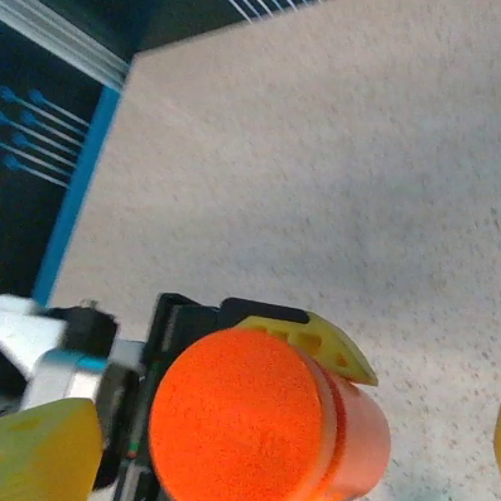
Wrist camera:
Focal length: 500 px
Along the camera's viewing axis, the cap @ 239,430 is 13.0 cm out.
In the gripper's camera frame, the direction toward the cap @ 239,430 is down.
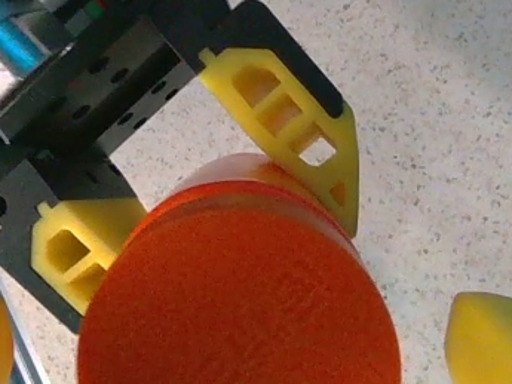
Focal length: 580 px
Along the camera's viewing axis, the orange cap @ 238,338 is 8.5 cm out.
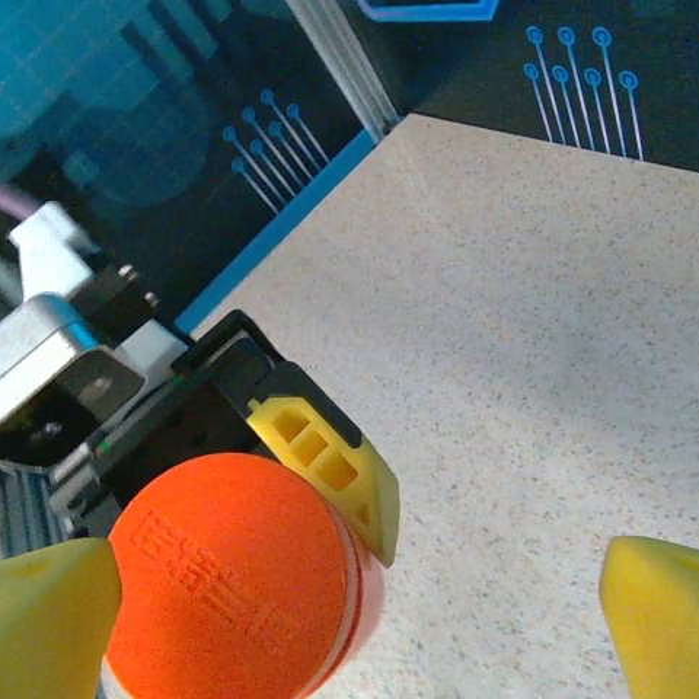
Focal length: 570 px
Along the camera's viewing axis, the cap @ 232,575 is 10.5 cm out.
